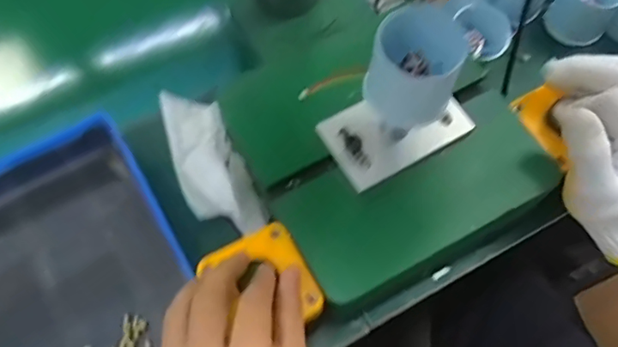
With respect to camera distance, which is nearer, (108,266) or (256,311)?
(256,311)

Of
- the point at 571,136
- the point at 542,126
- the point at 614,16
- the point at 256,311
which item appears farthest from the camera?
the point at 614,16

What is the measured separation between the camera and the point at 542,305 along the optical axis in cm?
64.1

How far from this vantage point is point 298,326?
1.077 feet

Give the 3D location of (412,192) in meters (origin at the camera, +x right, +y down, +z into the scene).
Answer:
(0.073, 0.014, 0.379)

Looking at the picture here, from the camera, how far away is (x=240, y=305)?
0.311m

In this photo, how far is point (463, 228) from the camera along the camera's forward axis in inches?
14.43

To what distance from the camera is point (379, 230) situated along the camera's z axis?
380 mm

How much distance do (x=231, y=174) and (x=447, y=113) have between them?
0.555ft

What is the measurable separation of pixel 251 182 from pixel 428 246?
14.3 cm

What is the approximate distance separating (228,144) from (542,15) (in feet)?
1.119

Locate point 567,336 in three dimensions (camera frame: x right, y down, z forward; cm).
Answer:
(30.0, 18.8, 62.1)

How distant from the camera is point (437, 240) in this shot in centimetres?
36.9

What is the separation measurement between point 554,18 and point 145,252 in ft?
1.451

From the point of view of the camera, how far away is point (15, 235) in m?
0.427

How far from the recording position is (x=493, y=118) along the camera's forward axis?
39.1cm

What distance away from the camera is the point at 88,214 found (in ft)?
1.423

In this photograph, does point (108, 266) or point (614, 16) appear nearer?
point (108, 266)

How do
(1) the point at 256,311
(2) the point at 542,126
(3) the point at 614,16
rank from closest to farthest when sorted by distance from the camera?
(1) the point at 256,311 < (2) the point at 542,126 < (3) the point at 614,16

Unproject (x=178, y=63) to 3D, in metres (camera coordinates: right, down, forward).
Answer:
(-0.130, -0.109, 0.535)

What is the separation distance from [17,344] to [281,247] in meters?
0.215

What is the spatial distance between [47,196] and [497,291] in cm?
50.0

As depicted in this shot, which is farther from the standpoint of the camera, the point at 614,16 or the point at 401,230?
the point at 614,16
